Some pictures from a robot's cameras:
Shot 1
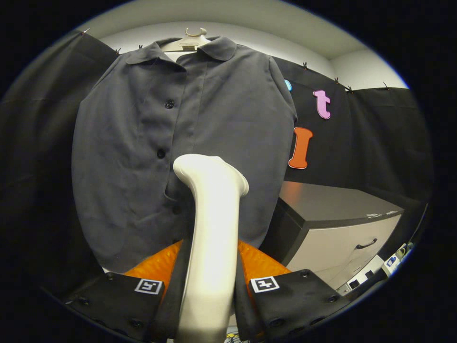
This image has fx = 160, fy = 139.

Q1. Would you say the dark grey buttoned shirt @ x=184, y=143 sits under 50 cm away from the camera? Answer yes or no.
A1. Yes

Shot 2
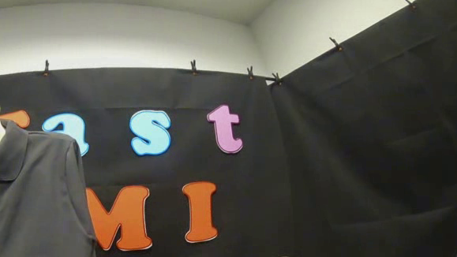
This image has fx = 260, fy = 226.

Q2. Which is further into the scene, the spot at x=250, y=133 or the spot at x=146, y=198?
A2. spot at x=250, y=133

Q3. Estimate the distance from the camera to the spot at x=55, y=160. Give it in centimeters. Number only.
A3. 40

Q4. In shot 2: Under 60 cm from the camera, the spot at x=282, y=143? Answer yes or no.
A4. No

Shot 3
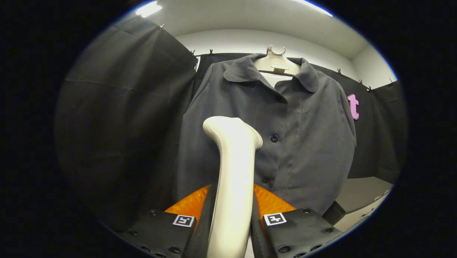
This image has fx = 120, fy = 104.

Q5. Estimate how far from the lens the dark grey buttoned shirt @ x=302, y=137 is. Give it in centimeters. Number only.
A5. 23

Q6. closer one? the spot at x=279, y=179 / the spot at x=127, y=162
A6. spot at x=279, y=179

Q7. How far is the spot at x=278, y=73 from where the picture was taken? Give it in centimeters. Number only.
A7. 28

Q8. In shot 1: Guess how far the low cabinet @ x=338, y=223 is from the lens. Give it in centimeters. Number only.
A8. 21

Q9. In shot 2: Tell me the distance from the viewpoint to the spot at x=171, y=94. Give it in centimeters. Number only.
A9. 134

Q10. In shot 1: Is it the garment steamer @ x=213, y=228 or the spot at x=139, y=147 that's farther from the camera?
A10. spot at x=139, y=147

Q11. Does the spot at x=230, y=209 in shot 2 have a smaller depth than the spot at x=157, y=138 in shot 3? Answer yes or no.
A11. No

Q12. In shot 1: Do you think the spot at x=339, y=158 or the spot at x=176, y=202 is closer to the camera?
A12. spot at x=176, y=202

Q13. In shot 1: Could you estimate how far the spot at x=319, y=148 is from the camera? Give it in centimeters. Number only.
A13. 100

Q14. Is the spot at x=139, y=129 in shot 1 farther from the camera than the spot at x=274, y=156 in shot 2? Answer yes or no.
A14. No

